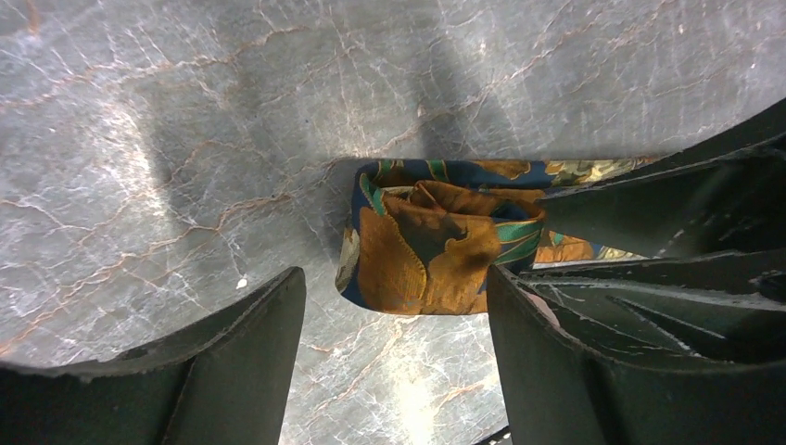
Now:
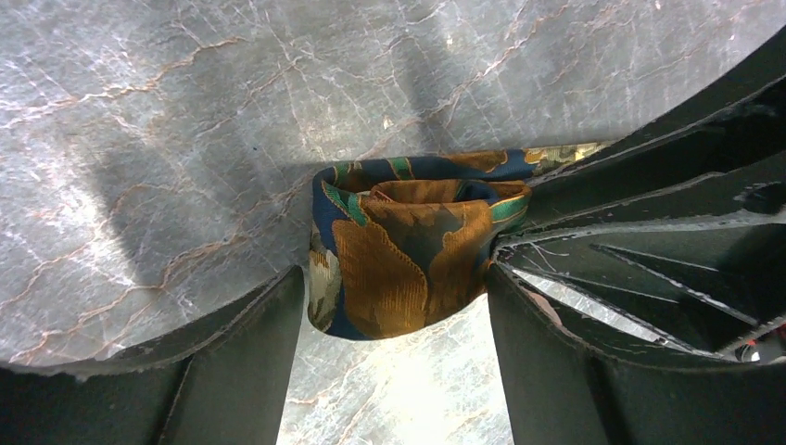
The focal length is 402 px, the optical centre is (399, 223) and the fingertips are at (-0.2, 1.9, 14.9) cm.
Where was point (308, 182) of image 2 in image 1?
[349, 161]
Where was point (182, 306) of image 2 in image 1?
[231, 248]
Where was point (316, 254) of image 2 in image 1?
[347, 229]
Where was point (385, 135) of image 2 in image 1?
[417, 122]
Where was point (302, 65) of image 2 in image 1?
[354, 54]
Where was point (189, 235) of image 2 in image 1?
[244, 188]
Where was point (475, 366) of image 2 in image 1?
[475, 343]
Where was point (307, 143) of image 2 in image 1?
[350, 121]
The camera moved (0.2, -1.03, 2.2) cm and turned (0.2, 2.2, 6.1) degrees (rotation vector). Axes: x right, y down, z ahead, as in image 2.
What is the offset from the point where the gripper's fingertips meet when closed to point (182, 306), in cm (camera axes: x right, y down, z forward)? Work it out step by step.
In image 1: (231, 248)
Lens distortion: small
With the camera's turn undone = (231, 248) rotated by (-0.2, -2.2, -6.1) degrees = (216, 269)
Shift in y = 269 - 306 = -37 px
Pixels from centre = 269 - 223 = 46 px
Depth = (focal length * move down - pixels from centre * move ahead) / shift = (402 * (-1.03) - 46 * 2.2) / (-37) = (-414.06 - 101.2) / (-37) = -515.26 / (-37) = 13.9 cm
Right of the camera = (x - centre x) * depth / focal length = (182 - 399) * 13.9 / 402 = -7.5 cm
Down from the camera = (y - centre y) * depth / focal length = (306 - 223) * 13.9 / 402 = 2.9 cm
From the fingertips = (right, down, depth) - fingertips = (-7.5, 2.9, 13.9) - (-0.2, 1.9, 14.9) = (-7.3, 1.0, -1.0) cm
Between the fingers? no
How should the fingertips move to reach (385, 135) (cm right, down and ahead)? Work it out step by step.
In image 1: (417, 122)
Lens distortion: small
With the camera's turn undone = (417, 122) rotated by (-0.2, -2.2, -6.1) degrees = (391, 123)
Shift in y = 123 - 135 = -12 px
Pixels from centre = 123 - 223 = -100 px
Depth = (focal length * move down - pixels from centre * move ahead) / shift = (402 * (-1.03) - (-100) * 2.2) / (-12) = (-414.06 - (-220)) / (-12) = -194.06 / (-12) = 16.2 cm
Right of the camera = (x - centre x) * depth / focal length = (385 - 399) * 16.2 / 402 = -0.6 cm
Down from the camera = (y - centre y) * depth / focal length = (135 - 223) * 16.2 / 402 = -3.5 cm
From the fingertips = (right, down, depth) - fingertips = (-0.6, -3.5, 16.2) - (-0.2, 1.9, 14.9) = (-0.4, -5.4, 1.3) cm
Between the fingers? no
